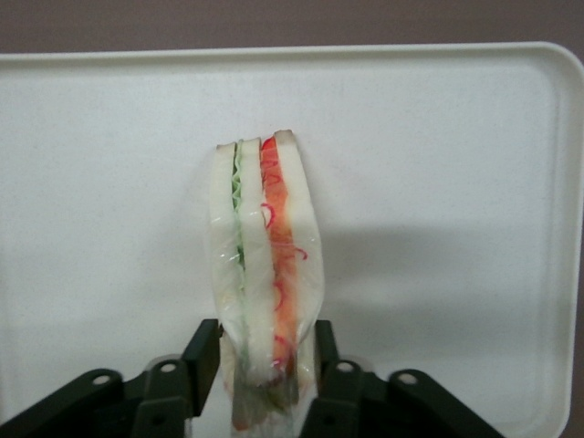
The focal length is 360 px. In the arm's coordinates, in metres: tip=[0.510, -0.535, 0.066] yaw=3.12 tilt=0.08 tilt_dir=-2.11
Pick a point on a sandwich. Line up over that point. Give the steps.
Sandwich: pixel (265, 265)
Spot straight below the gripper: (268, 337)
Error right in the image ~ 0.000 m
Error up in the image ~ 0.036 m
Image right, in the arm's axes = (cos(yaw), sin(yaw)) = (cos(3.12), sin(3.12)) = (-1.000, 0.022)
Image up, in the arm's axes = (-sin(yaw), cos(yaw)) = (-0.022, -1.000)
Move = error right * image right + error up * image up = 0.000 * (-1.000, 0.022) + 0.036 * (-0.022, -1.000) = (-0.001, -0.036) m
Target = tip + move = (0.510, -0.535) + (-0.001, -0.036) = (0.509, -0.571) m
Distance to move = sqrt((-0.001)**2 + (-0.036)**2) = 0.036 m
Already lined up (within 0.02 m)? 0.036 >= 0.02, so no
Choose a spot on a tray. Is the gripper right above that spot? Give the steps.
Tray: pixel (456, 137)
Spot straight below the gripper: (268, 337)
Error right in the image ~ 0.117 m
Error up in the image ~ 0.099 m
Image right, in the arm's axes = (cos(yaw), sin(yaw)) = (cos(3.12), sin(3.12)) = (-1.000, 0.022)
Image up, in the arm's axes = (-sin(yaw), cos(yaw)) = (-0.022, -1.000)
Move = error right * image right + error up * image up = 0.117 * (-1.000, 0.022) + 0.099 * (-0.022, -1.000) = (-0.119, -0.096) m
Target = tip + move = (0.510, -0.535) + (-0.119, -0.096) = (0.391, -0.631) m
Distance to move = sqrt((-0.119)**2 + (-0.096)**2) = 0.153 m
Lined up (within 0.02 m)? 0.153 >= 0.02, so no
